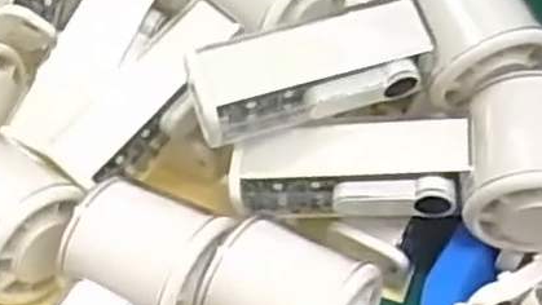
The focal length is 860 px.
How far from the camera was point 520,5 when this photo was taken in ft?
1.17

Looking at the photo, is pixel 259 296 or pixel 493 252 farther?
pixel 493 252

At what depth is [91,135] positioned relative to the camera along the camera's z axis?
0.40 m

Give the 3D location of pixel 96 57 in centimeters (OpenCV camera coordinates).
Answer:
(-8.6, -4.7, 43.0)

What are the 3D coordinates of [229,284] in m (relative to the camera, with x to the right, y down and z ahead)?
(-0.016, 0.051, 0.334)

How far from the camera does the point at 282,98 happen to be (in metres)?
0.35

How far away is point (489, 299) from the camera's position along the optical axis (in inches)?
13.51

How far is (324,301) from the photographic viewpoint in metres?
0.32

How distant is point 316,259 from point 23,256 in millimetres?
129

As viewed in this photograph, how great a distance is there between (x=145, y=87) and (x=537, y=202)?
20.7 cm

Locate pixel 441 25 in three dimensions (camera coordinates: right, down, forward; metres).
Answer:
(0.071, -0.053, 0.350)

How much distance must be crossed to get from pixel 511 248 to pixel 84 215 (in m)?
0.18

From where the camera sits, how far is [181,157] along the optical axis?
1.354ft

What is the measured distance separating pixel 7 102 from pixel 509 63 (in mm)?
241

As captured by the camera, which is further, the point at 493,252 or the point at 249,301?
the point at 493,252

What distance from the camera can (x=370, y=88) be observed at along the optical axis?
1.176 ft

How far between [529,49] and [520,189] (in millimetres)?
67

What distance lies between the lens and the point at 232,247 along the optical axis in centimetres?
34.0

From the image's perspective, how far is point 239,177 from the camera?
35.8cm

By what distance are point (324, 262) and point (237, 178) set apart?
5.3 cm
